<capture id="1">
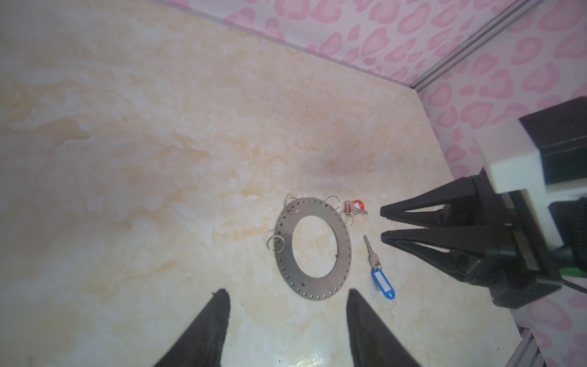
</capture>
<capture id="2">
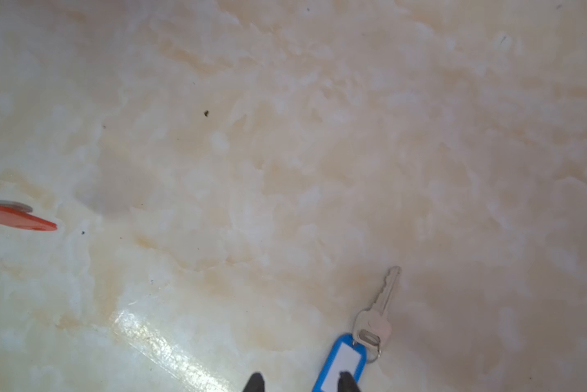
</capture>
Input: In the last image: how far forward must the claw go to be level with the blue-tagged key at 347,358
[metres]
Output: 0.059 metres along the approach axis.
